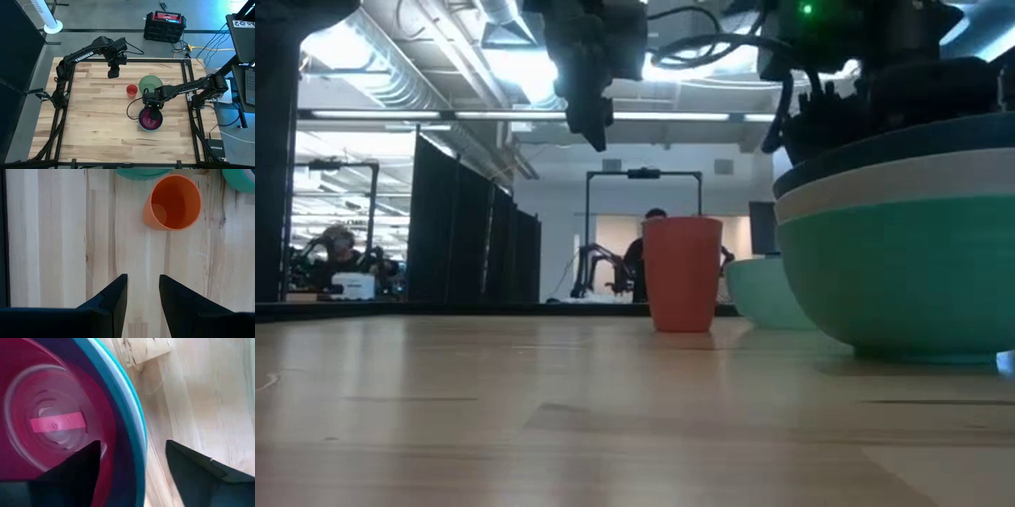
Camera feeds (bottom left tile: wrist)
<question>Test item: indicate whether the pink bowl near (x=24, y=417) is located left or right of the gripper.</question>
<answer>For the pink bowl near (x=24, y=417), it's left.</answer>
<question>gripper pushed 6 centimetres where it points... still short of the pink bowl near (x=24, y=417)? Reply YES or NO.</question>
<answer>NO</answer>
